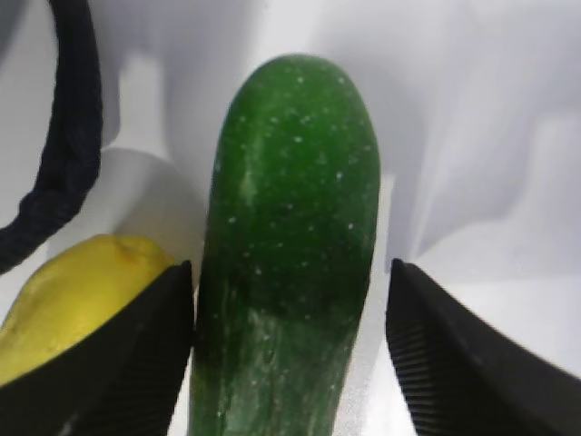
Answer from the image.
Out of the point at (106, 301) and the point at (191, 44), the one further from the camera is the point at (191, 44).
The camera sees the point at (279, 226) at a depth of 10 cm.
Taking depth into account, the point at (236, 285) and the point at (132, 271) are 3 cm apart.
